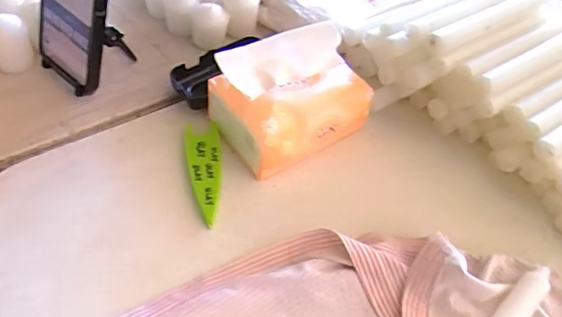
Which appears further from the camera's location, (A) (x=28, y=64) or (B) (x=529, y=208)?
(A) (x=28, y=64)

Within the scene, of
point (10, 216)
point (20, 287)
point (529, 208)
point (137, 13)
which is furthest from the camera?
point (137, 13)

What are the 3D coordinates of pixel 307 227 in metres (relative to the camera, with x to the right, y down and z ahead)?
(0.022, 0.056, 0.381)

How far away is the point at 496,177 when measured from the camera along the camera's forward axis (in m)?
0.44

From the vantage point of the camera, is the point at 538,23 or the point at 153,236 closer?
the point at 153,236

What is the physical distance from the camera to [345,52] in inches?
20.59

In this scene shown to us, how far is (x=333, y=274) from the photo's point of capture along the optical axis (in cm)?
34.8

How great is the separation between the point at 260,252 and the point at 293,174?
3.29 inches

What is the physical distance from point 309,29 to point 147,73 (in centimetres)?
17.7

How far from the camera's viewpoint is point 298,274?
34.1 cm

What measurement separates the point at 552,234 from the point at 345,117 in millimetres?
203

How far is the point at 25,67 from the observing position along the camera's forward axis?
461 millimetres

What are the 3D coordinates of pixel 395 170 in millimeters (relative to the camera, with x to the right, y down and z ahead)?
(106, 11, 432)

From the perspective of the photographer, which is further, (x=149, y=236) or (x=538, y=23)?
(x=538, y=23)

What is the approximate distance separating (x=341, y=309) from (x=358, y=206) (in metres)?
0.10

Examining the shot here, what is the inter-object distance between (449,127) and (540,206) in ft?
0.35

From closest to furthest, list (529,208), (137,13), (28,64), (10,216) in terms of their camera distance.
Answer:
(10,216) → (529,208) → (28,64) → (137,13)

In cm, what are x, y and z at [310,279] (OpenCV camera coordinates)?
(2.2, 8.8, 34.1)

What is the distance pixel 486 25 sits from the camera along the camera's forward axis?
1.397ft

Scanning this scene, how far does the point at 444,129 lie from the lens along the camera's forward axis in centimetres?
45.9

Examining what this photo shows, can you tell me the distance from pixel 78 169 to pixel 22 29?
155 millimetres

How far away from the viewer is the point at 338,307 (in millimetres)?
341

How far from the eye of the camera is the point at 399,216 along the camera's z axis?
40.2cm
